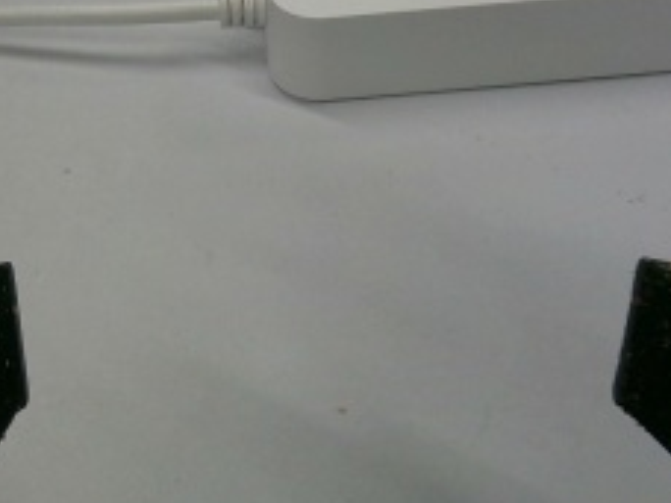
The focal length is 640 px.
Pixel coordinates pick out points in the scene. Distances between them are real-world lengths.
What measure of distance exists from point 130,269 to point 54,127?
67 millimetres

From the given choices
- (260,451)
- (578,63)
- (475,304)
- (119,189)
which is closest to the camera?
(260,451)

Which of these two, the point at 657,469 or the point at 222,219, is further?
the point at 222,219

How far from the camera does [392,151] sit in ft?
0.635

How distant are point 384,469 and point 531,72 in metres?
0.135

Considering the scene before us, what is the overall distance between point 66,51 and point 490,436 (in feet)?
0.626

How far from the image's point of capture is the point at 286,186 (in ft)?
0.602

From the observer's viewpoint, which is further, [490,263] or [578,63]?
[578,63]

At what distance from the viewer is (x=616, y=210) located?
18.1 centimetres

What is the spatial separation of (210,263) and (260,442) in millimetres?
51

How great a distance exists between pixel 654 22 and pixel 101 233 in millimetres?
174

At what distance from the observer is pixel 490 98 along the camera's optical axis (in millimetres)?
209

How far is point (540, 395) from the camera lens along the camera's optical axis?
147 millimetres

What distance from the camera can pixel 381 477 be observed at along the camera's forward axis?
0.439 ft

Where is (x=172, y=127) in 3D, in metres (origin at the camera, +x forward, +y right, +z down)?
(0.198, -0.052, -0.039)

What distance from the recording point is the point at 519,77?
0.686ft

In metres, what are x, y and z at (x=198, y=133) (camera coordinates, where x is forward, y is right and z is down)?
(0.196, -0.043, -0.037)

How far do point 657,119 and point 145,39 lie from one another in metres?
0.172

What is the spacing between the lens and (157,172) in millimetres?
186

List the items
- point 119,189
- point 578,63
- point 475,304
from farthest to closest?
point 578,63
point 119,189
point 475,304

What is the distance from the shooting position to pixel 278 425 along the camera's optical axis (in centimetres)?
14.0

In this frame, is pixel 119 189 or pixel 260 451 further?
pixel 119 189

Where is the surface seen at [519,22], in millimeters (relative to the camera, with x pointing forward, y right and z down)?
(194, 53, -68)
